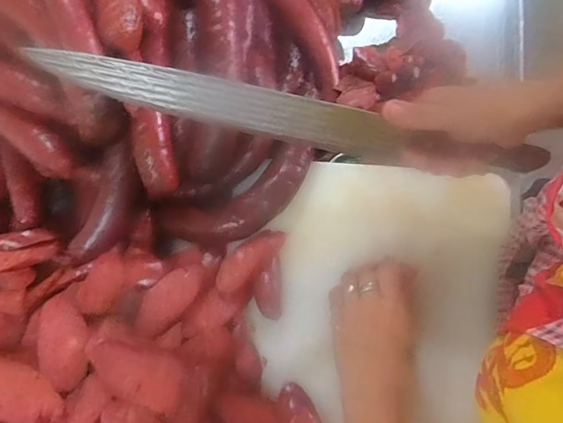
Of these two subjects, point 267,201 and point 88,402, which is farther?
point 267,201

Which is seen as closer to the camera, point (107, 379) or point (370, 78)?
point (107, 379)

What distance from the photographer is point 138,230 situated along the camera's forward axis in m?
0.51

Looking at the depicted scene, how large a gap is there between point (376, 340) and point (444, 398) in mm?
105

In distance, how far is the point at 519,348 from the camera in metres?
0.27

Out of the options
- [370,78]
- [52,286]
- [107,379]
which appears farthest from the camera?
[370,78]

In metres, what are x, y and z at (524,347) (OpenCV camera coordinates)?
(0.144, 0.081, 0.267)

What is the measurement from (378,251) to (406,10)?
1.015 ft

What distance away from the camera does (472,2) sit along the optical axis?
87.9cm

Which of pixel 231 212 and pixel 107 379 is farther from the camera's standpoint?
pixel 231 212

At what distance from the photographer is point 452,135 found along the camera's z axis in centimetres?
35.0

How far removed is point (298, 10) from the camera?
20.76 inches

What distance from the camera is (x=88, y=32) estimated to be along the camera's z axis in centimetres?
39.4

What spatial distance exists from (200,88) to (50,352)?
27.1 cm

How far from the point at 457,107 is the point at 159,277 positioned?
0.32 meters

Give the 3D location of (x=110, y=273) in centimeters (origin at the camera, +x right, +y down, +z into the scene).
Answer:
(-17.3, 6.3, 45.6)

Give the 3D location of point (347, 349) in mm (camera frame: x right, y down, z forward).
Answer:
(61, 128, 418)

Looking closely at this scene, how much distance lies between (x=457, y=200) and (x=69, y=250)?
42.1 cm

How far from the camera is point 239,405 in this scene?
1.430 ft

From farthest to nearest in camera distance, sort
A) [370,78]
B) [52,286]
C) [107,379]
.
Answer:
[370,78]
[52,286]
[107,379]

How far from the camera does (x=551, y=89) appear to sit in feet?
1.08

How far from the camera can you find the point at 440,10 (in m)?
0.90

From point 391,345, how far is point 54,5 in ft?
1.41
